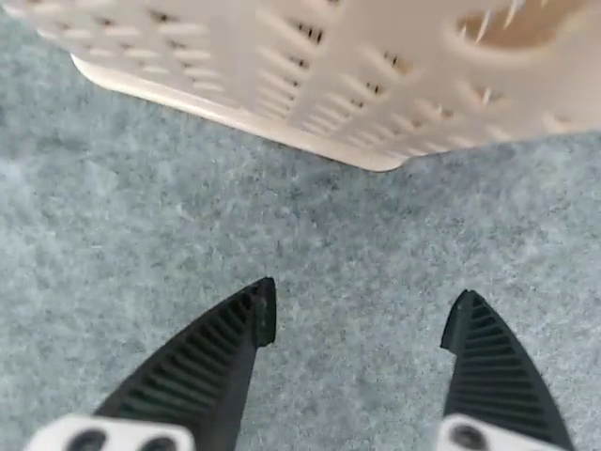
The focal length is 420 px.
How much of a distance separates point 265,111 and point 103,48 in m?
0.050

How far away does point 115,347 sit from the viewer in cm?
17.3

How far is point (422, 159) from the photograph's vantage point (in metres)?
0.183

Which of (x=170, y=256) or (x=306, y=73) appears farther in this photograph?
(x=170, y=256)

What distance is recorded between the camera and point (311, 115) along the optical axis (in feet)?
0.417

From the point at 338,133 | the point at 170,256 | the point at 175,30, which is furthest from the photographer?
the point at 170,256

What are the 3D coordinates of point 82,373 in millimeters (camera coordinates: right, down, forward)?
(-92, 59, 172)

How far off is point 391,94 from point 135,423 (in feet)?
0.260

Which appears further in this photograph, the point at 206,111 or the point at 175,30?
the point at 206,111

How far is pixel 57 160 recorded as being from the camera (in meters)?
0.167

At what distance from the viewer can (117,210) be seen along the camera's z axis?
0.170m

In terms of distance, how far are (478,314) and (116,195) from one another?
0.139 meters

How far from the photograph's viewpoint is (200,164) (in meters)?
0.173

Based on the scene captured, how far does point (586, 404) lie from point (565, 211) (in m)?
0.091

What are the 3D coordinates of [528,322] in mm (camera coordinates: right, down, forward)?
(99, 44, 192)

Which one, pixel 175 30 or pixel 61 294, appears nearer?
pixel 175 30

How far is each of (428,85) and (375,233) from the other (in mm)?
110

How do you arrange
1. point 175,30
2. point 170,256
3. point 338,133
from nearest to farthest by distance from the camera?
point 175,30 → point 338,133 → point 170,256

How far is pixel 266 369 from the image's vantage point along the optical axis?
0.592 feet

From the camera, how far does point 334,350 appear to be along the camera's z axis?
183mm

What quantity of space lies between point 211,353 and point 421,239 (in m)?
0.115

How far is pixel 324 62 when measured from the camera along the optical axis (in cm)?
7.9

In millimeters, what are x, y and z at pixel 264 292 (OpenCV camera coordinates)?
(-13, 19, 122)
